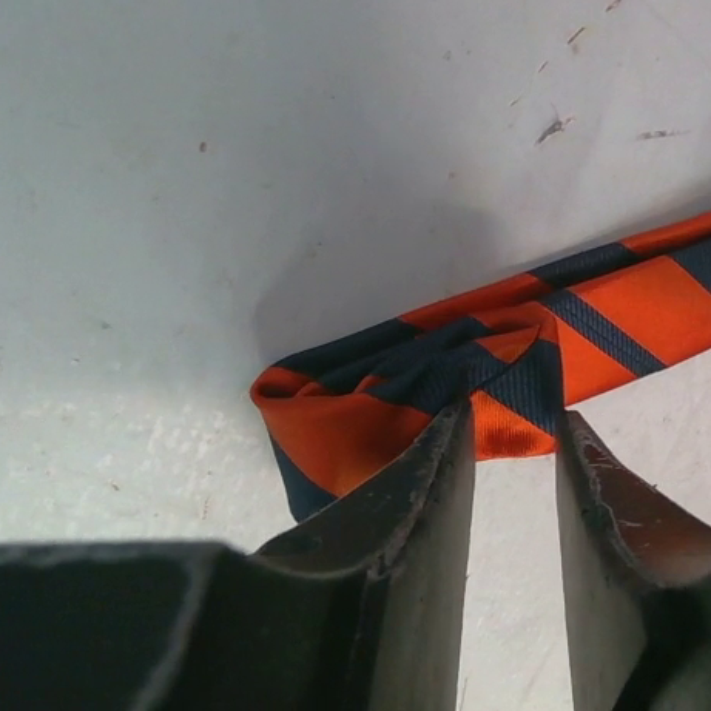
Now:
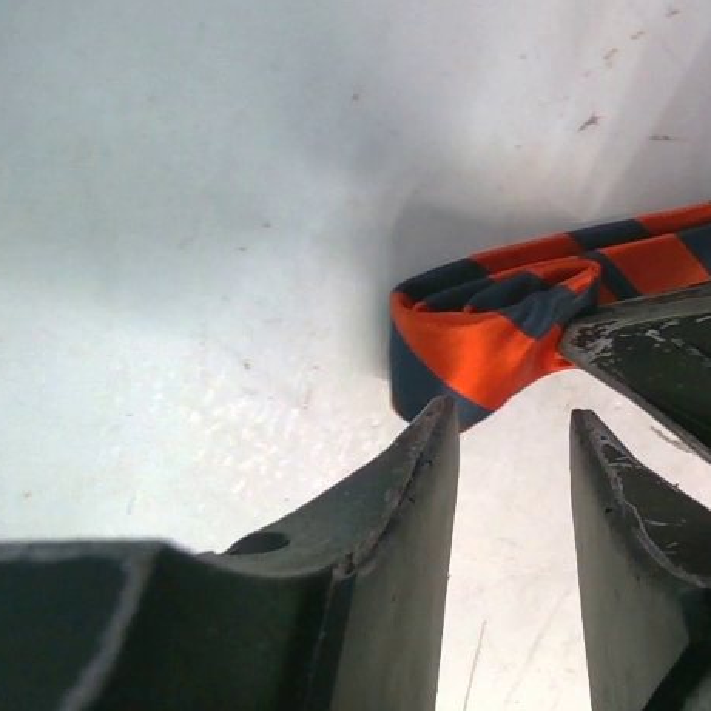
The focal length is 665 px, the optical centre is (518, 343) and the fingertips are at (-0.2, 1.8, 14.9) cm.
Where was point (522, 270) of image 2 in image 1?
[458, 327]
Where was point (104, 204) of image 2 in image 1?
out of view
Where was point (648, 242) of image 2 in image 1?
[634, 271]
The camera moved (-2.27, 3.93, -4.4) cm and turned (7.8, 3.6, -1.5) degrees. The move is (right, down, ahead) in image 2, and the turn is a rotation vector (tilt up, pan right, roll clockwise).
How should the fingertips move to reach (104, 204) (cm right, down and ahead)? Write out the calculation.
Match in image 1: out of view, so can't triangulate
Estimated depth: about 13.9 cm
Right of the camera: about -8.8 cm
Down from the camera: about -3.0 cm
From the fingertips = (right, down, depth) - fingertips = (-8.8, -3.0, 13.9) - (-0.2, 1.8, 14.9) = (-8.6, -4.8, -1.0) cm
Between the fingers? no
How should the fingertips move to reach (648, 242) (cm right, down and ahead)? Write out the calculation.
Match in image 1: (634, 271)
Lens distortion: small
Corrected for the turn = (634, 271) rotated by (-7.8, -3.6, 1.5) degrees = (591, 365)
Parallax in y = 365 - 242 = 123 px
Pixels from centre = 365 - 343 = 22 px
Depth = (focal length * move down - pixels from centre * move ahead) / parallax = (665 * 3.93 - 22 * (-4.4)) / 123 = (2613.45 - (-96.8)) / 123 = 2710.25 / 123 = 22.0 cm
Right of the camera = (x - centre x) * depth / focal length = (648 - 518) * 22.0 / 665 = 4.3 cm
Down from the camera = (y - centre y) * depth / focal length = (242 - 343) * 22.0 / 665 = -3.3 cm
From the fingertips = (right, down, depth) - fingertips = (4.3, -3.3, 22.0) - (-0.2, 1.8, 14.9) = (4.5, -5.1, 7.1) cm
Between the fingers? no
